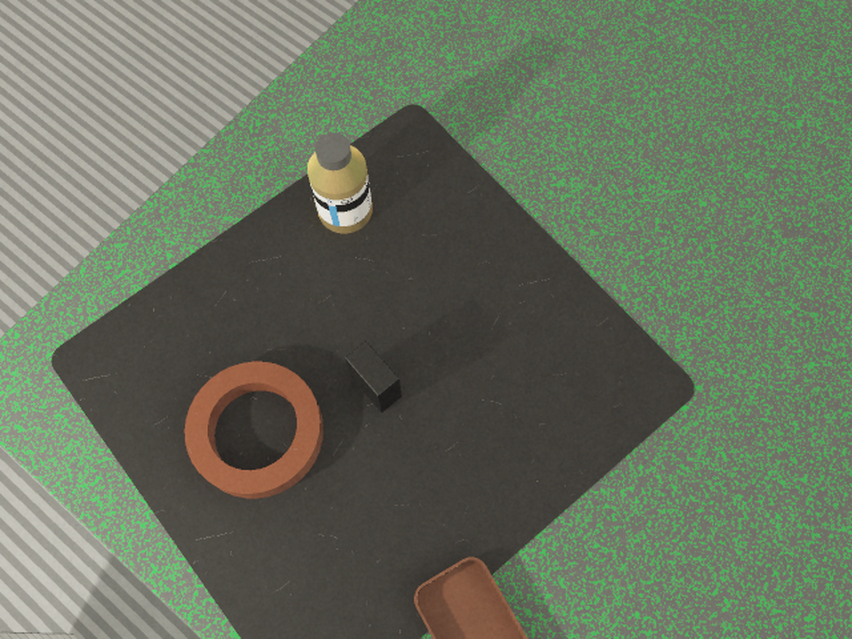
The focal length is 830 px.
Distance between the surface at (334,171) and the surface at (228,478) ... 27.4 centimetres
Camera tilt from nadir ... 21°
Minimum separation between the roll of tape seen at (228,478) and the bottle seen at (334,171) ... 14.7 centimetres
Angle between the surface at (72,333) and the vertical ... 86°
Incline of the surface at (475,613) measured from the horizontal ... 0°
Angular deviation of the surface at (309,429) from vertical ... 90°
